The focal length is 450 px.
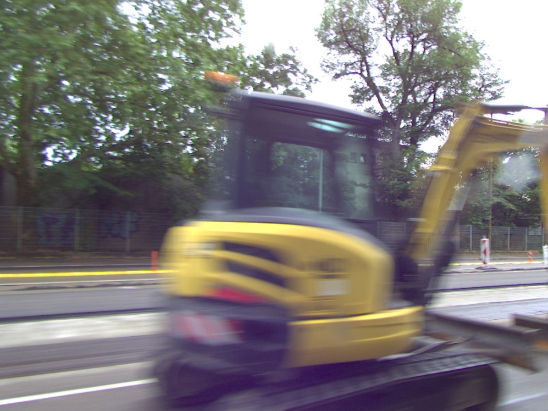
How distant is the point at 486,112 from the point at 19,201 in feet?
80.1

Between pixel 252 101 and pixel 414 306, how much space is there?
2175 mm

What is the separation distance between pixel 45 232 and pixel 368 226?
28.1 m

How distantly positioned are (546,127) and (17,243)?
2400 cm

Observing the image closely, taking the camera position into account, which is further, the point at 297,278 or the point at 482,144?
the point at 482,144

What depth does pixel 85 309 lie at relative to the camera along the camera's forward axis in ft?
26.0

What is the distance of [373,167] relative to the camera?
3.78 metres

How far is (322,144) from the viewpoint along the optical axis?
4.22 meters

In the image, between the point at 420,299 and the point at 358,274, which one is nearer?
the point at 358,274

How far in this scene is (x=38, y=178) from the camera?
24.6 meters

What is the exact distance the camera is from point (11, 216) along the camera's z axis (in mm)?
26284

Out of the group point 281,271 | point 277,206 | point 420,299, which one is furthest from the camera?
point 420,299

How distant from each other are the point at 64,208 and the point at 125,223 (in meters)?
4.02

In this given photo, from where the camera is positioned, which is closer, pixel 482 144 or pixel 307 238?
pixel 307 238

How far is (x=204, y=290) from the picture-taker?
2.96 metres

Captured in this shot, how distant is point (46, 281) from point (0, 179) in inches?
670

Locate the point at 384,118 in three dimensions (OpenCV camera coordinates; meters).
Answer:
(0.90, -0.68, 3.67)

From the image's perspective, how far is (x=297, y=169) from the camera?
11.8 feet

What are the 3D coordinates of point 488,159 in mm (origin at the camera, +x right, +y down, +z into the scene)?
(2256, -464, 4619)

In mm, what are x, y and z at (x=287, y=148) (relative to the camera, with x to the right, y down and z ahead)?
(110, -406, 3392)

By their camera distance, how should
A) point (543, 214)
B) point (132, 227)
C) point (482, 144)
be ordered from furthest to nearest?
1. point (132, 227)
2. point (543, 214)
3. point (482, 144)

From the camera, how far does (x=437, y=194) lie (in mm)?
4182

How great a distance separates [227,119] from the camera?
11.4ft
